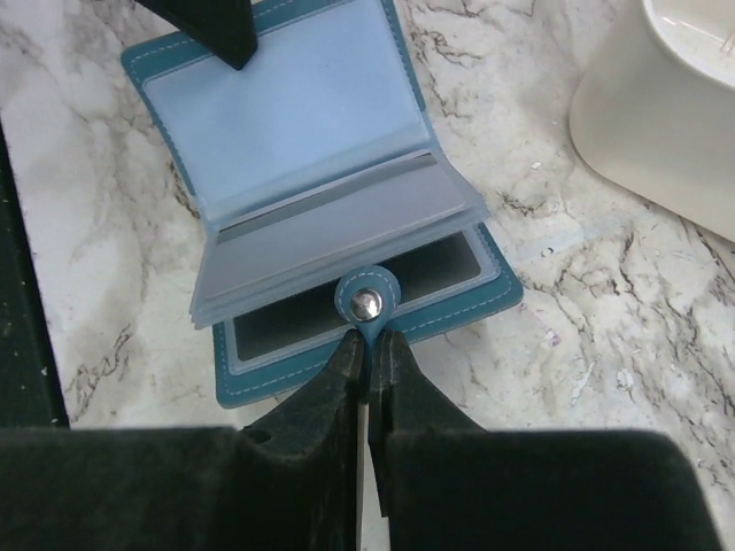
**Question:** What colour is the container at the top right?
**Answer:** White or cream.

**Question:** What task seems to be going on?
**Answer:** Opening or closing a card holder.

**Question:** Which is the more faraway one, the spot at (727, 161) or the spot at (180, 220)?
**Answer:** spot at (180, 220)

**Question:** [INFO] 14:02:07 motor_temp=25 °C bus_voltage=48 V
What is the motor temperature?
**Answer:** 25 °C

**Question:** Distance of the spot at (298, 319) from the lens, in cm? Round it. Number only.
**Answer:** 16

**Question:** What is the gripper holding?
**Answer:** It is pinching the strap with a metal snap on a blue card holder.

